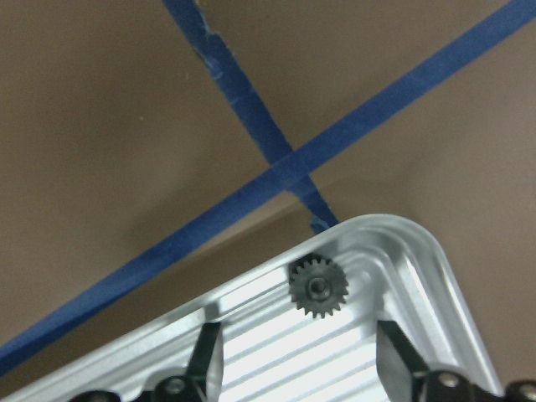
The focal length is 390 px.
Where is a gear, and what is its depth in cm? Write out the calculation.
Location: (319, 284)
Opposite edges: (307, 259), (329, 314)
Apparent size = sqrt((329 - 307)^2 + (314 - 259)^2) = 59 px
True size: about 2.1 cm
Distance from the camera = focal length * true size / apparent size = 390 * 2.1 / 59 = 13.9 cm
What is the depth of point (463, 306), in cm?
16.0
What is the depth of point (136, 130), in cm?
13.5
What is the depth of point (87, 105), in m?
0.132
